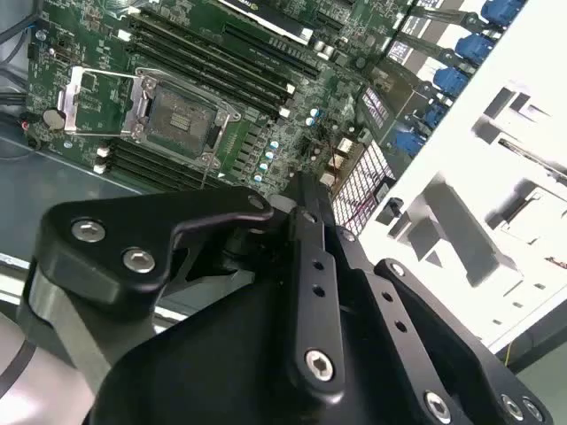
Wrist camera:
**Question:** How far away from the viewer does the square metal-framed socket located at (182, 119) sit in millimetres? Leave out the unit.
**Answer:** 341

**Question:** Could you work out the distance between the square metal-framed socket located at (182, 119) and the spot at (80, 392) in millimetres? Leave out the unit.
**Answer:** 328

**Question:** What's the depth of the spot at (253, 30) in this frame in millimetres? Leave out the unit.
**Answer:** 298

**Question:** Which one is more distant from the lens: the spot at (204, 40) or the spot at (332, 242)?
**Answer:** spot at (204, 40)

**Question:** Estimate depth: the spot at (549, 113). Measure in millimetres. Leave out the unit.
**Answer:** 325

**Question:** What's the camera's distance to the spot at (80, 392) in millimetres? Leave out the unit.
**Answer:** 394

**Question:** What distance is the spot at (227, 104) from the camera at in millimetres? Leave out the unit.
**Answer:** 332

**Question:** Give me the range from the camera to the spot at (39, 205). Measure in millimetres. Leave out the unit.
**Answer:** 305

